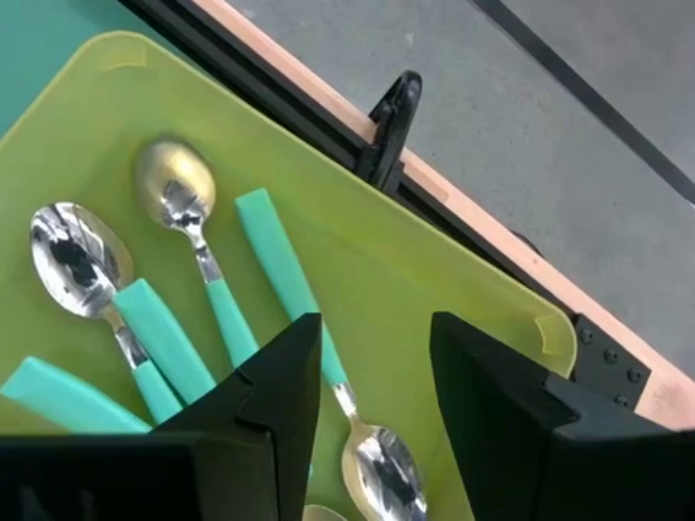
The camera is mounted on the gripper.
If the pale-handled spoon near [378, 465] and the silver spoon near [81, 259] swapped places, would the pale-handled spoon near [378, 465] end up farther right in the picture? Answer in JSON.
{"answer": "no"}

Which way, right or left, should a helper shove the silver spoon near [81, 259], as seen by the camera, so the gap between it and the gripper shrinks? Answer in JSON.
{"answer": "right"}

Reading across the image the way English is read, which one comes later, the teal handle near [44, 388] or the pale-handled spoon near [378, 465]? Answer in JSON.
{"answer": "the pale-handled spoon"}

